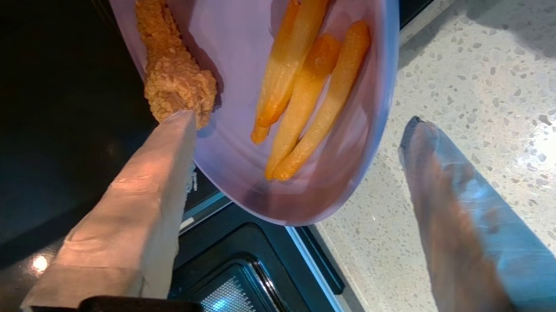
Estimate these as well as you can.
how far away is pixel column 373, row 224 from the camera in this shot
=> 0.262 meters
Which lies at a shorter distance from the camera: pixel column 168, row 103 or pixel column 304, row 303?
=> pixel column 168, row 103
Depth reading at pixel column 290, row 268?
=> 0.333 meters
